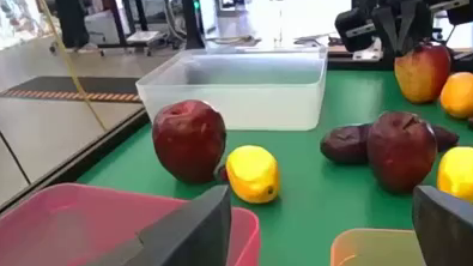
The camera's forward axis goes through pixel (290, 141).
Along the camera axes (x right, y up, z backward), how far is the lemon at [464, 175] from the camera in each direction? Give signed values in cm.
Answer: (15.3, -3.0, -34.2)
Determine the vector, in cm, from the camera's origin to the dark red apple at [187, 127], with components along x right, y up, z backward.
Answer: (-10.1, 1.4, -38.0)
